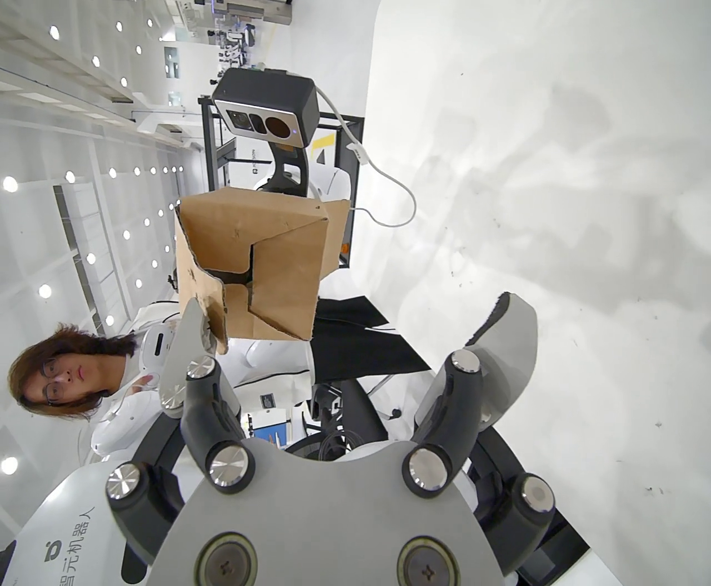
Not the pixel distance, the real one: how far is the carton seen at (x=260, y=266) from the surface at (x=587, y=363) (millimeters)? 286 millimeters
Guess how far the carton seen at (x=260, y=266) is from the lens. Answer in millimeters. 148 millimeters
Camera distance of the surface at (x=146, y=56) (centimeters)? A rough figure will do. 432 centimeters
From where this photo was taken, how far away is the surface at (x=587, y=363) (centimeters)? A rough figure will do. 22 centimeters
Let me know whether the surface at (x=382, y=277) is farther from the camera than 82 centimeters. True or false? false
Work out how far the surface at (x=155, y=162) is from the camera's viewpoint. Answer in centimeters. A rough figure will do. 521 centimeters
